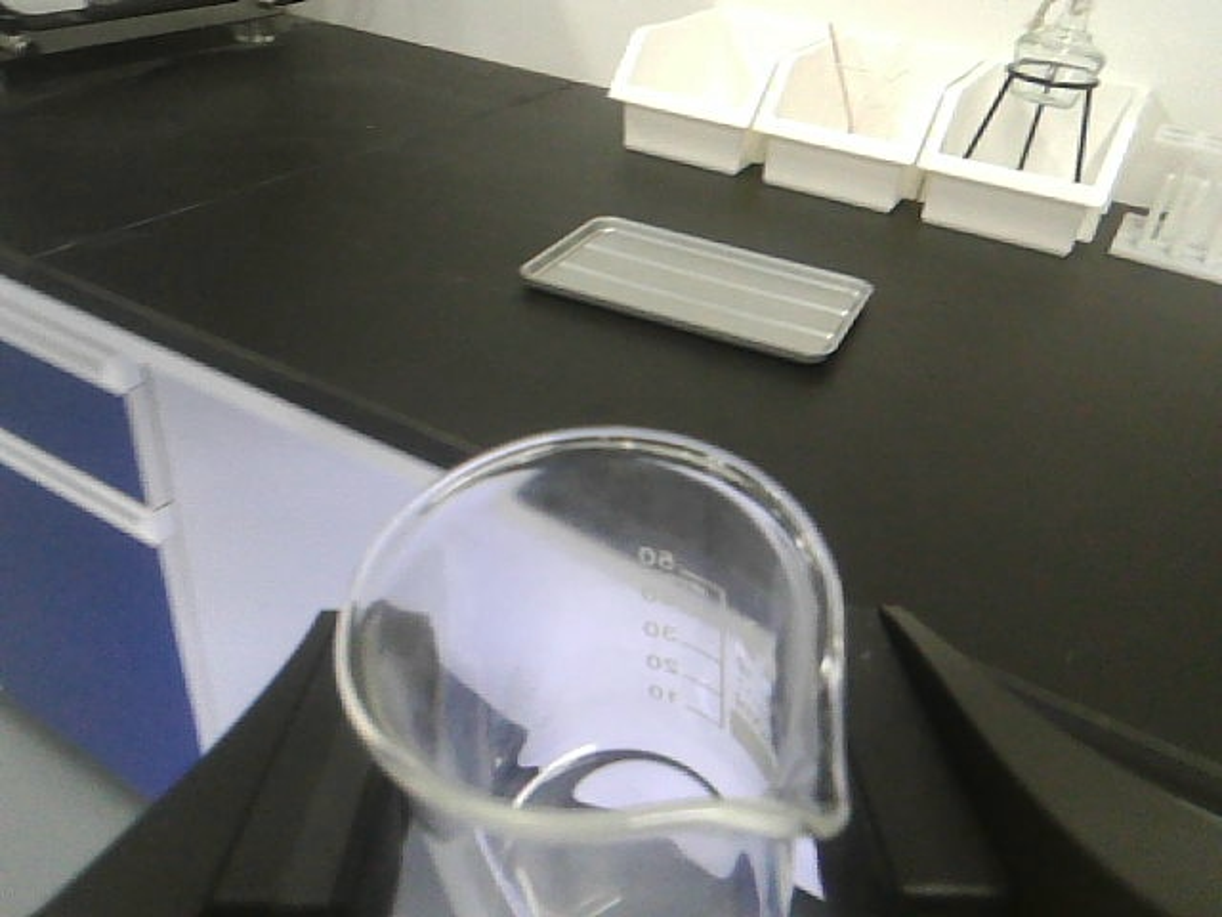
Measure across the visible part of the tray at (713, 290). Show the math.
Physical size ≈ 23.9 cm
Edges: (550, 248), (850, 325)
Size in the image = √((850 − 550)² + (325 − 248)²) = 310 px
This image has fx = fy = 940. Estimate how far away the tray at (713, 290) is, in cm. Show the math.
Distance from the camera = focal length × physical size ÷ size in the image = 940 × 23.9 ÷ 310 = 72.5 cm
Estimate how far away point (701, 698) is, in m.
0.122
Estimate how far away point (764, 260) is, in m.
0.760
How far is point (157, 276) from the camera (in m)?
0.677
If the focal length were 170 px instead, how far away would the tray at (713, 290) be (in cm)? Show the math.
Distance from the camera = focal length × physical size ÷ size in the image = 170 × 23.9 ÷ 310 = 13.1 cm
